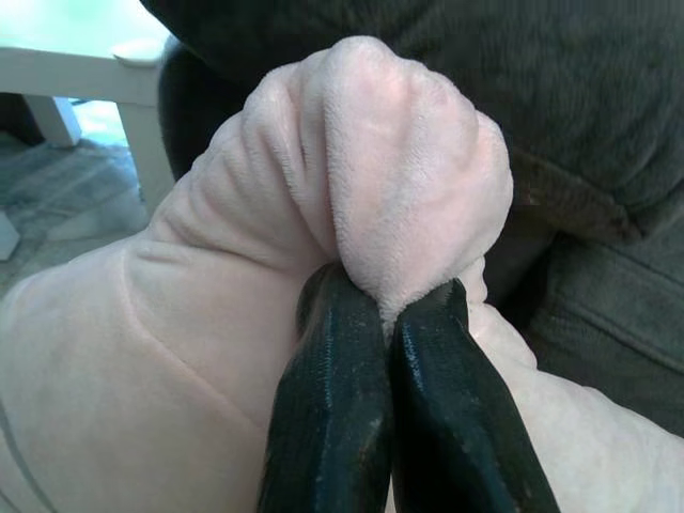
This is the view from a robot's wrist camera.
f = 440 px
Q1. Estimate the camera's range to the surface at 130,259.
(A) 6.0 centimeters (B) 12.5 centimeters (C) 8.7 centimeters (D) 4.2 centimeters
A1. (B) 12.5 centimeters

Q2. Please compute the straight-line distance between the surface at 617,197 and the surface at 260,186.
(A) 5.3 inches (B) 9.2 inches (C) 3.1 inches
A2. (A) 5.3 inches

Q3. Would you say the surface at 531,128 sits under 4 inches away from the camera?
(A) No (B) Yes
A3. (A) No

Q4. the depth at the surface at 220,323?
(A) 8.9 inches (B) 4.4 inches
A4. (B) 4.4 inches

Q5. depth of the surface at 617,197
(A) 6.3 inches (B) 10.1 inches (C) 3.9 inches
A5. (A) 6.3 inches

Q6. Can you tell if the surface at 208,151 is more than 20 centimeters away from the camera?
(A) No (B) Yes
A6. (A) No

